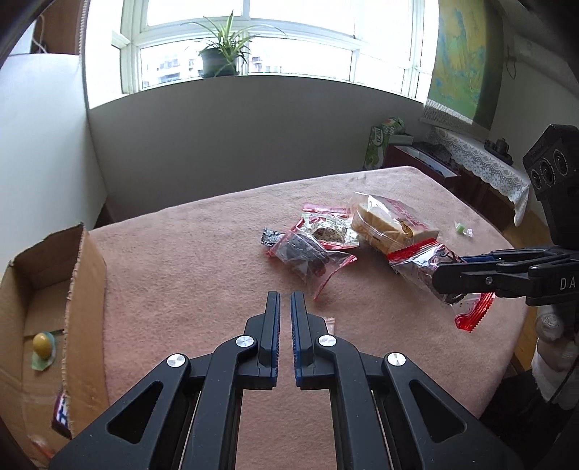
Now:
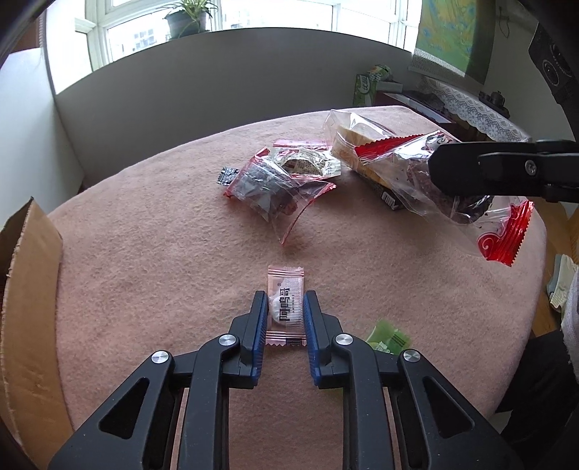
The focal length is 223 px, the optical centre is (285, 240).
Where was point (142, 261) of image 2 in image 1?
[197, 302]
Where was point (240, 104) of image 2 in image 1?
[263, 150]
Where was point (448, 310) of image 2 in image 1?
[432, 350]
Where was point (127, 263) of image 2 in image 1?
[182, 301]
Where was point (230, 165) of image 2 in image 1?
[268, 225]
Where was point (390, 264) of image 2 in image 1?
[391, 317]
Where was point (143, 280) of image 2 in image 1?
[199, 317]
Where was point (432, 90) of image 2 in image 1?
[441, 141]
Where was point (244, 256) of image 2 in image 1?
[284, 306]
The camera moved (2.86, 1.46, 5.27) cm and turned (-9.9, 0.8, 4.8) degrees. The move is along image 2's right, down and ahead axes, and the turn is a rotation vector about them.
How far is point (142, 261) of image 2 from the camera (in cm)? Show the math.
Match in image 1: (197, 302)
Lens distortion: too large to triangulate
Depth by eye ≈ 14.7 cm
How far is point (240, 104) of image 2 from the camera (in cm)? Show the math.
Match in image 1: (263, 150)
Lens distortion: too large to triangulate
Depth by eye ≈ 64.4 cm
